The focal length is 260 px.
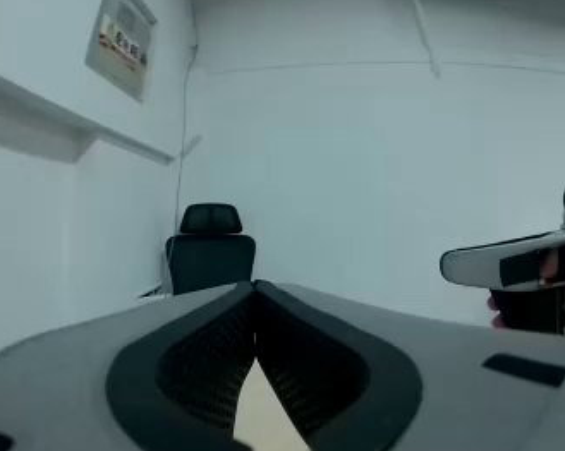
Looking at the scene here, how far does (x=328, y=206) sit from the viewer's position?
154.5cm

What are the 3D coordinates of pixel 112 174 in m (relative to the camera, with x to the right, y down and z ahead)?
(-0.752, -0.198, 0.989)

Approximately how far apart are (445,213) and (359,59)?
1.15 metres

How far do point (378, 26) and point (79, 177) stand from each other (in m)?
2.12

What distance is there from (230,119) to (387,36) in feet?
4.25

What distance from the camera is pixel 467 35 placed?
1487 millimetres

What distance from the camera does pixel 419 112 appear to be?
1521 mm

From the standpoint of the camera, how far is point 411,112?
1.52 m

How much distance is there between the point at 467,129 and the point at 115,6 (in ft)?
7.28

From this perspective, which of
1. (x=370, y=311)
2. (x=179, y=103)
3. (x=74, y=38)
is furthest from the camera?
(x=179, y=103)

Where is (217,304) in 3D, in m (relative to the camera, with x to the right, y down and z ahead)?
(-0.023, 0.030, 0.097)

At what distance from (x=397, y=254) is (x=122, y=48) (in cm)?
186.6

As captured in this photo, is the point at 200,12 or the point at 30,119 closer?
the point at 30,119

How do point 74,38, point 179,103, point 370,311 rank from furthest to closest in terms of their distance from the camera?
point 179,103 → point 74,38 → point 370,311

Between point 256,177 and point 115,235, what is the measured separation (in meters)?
0.85

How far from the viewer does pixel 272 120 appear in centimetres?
153.7

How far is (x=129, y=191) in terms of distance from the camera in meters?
1.13

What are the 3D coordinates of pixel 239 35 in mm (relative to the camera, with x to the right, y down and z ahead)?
(-283, -1369, 1524)

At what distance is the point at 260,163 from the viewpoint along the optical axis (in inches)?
60.81

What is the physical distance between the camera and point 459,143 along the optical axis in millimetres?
1521

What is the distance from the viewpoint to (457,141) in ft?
4.99

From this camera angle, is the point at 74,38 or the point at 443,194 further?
the point at 443,194

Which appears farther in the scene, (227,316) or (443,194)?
(443,194)
